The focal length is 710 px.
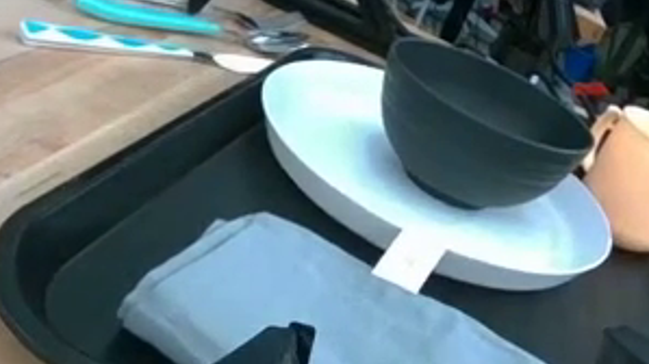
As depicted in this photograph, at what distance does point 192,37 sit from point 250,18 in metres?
0.101

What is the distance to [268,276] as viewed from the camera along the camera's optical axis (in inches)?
12.88

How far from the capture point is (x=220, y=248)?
33.8 centimetres

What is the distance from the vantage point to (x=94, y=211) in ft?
1.112

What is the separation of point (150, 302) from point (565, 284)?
0.278m

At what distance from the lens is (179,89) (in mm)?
505

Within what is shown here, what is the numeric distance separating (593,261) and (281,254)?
21.0 cm

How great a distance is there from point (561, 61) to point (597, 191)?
218 millimetres

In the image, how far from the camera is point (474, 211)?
47.0 cm

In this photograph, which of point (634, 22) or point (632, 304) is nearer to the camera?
point (632, 304)

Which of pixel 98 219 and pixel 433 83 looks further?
pixel 433 83

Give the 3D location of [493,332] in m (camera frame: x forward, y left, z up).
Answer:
(0.373, -0.092, -0.082)

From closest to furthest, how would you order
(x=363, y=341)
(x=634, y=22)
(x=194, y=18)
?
(x=363, y=341) < (x=194, y=18) < (x=634, y=22)

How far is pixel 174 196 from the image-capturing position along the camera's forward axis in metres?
0.393

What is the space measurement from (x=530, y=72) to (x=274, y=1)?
271 millimetres

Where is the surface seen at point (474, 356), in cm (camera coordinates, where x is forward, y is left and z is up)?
(33.1, -7.3, -8.4)

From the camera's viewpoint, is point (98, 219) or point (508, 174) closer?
point (98, 219)

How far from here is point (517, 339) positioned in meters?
0.374

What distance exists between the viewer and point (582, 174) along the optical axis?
22.60 inches

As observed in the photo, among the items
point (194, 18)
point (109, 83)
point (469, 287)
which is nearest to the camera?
point (469, 287)

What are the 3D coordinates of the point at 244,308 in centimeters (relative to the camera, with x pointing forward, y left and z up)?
(30.4, 3.3, -5.4)

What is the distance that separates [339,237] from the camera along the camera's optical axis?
0.407 m

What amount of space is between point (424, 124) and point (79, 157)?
19.5cm
